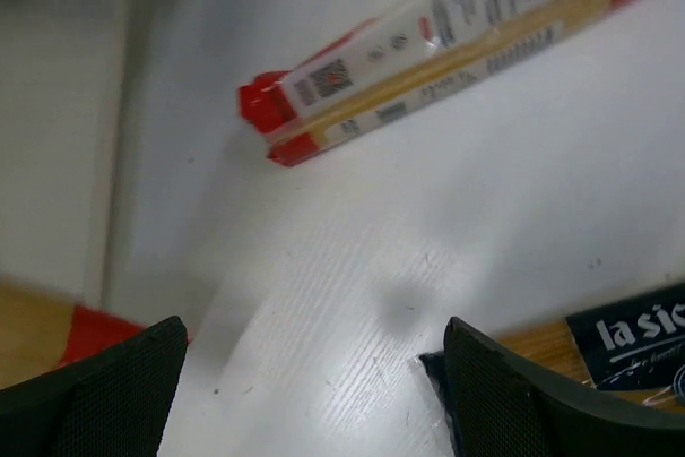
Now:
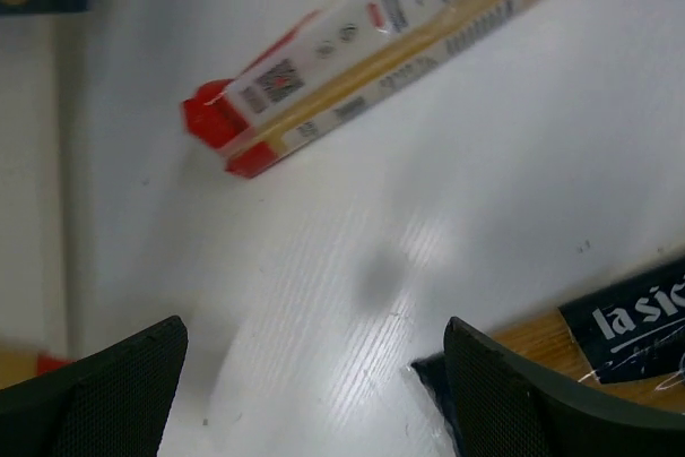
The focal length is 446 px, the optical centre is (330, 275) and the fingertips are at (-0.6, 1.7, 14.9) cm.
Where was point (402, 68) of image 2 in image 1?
[444, 80]
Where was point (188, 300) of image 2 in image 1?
[214, 276]
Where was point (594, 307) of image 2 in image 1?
[598, 319]
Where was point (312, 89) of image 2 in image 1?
[359, 89]
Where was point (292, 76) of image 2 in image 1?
[343, 75]
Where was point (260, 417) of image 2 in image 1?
[269, 393]
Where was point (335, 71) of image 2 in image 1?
[382, 75]
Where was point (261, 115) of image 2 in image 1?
[309, 108]
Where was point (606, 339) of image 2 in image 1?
[606, 350]
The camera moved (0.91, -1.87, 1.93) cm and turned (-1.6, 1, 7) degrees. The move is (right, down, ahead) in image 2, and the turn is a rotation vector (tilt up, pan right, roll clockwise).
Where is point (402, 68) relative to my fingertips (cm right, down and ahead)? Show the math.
Same point in image 1: (444, 80)
Lens distortion: small, but the point shifts too little to triangulate reliably
Depth by eye ≈ 26.7 cm
Right of the camera = (x − centre x) × depth / focal length = (402 − 330) × 26.7 / 446 = 4.3 cm
Down from the camera = (y − centre y) × depth / focal length = (68 − 275) × 26.7 / 446 = -12.4 cm
Offset = (right, down, depth) − fingertips = (4.3, -12.4, 26.7) − (-0.6, 1.7, 14.9) = (4.9, -14.1, 11.8) cm
If I closed now, would that point be between the fingertips? no
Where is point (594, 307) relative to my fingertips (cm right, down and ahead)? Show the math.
Same point in image 1: (598, 319)
Lens distortion: small
Corrected for the turn = (598, 319) rotated by (1.6, -1, -7) degrees = (590, 274)
Shift in y = 274 − 307 = -33 px
Pixels from centre = 274 − 275 = -1 px
Depth = (focal length × move down − pixels from centre × move ahead) / shift = (446 × (-1.87) − (-1) × 1.93) / (-33) = (-834.02 − (-1.93)) / (-33) = -832.09 / (-33) = 25.2 cm
Right of the camera ≈ 15.1 cm
Down from the camera ≈ 1.8 cm
Offset = (right, down, depth) − fingertips = (15.1, 1.8, 25.2) − (-0.6, 1.7, 14.9) = (15.7, 0.1, 10.3) cm
If I closed now, would that point be between the fingertips? no
